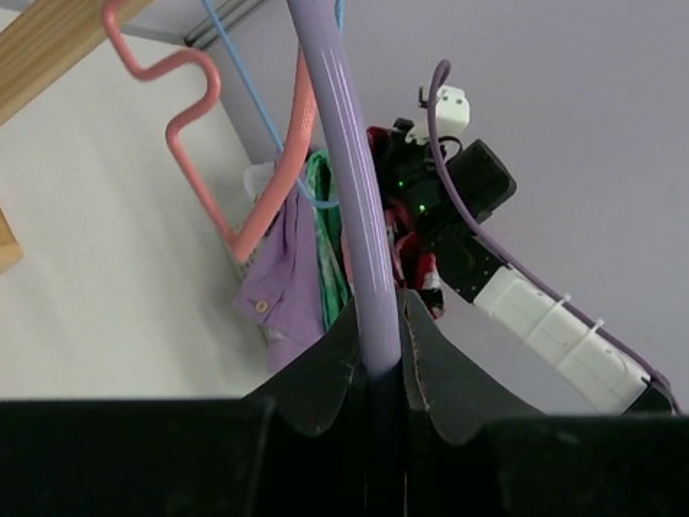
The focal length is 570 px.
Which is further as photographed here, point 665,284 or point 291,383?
point 665,284

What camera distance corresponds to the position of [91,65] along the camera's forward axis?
75.2cm

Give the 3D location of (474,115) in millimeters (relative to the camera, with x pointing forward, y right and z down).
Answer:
(846, 199, -219)

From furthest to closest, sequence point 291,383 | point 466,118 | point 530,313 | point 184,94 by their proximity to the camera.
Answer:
1. point 184,94
2. point 466,118
3. point 530,313
4. point 291,383

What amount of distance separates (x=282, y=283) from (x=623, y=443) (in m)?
0.646

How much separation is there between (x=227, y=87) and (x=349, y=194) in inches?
38.59

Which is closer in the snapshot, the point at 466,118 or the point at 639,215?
the point at 466,118

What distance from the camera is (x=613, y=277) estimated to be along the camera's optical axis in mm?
807

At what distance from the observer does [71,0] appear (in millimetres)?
390

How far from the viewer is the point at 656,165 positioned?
29.66 inches

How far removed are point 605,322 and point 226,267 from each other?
56.1cm

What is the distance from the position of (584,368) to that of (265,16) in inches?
30.03

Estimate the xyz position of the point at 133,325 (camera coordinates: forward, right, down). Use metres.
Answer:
(0.638, -0.230, 0.072)

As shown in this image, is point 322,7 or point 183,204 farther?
point 183,204

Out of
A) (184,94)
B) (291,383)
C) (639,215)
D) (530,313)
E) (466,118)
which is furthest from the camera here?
(184,94)

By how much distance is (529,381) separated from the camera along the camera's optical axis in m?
0.861

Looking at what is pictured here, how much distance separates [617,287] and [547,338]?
320 millimetres

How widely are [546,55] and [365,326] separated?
0.806m

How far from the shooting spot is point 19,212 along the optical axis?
22.91 inches

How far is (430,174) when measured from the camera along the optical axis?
0.638 metres

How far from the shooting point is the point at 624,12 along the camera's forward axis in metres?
0.731

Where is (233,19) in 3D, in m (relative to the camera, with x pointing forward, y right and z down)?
(0.967, -0.190, -0.412)

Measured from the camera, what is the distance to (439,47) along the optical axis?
0.847 m
